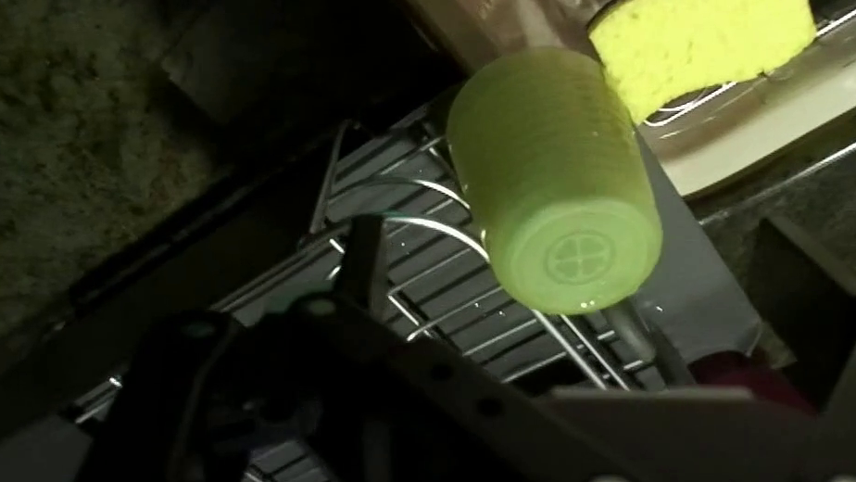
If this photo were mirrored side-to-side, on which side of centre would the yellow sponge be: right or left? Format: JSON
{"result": "left"}
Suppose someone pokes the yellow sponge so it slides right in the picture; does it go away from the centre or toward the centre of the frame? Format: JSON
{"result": "away from the centre"}
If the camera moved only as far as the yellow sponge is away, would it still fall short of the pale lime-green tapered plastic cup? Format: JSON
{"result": "no"}
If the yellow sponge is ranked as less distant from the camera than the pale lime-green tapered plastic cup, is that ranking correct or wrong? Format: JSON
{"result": "wrong"}
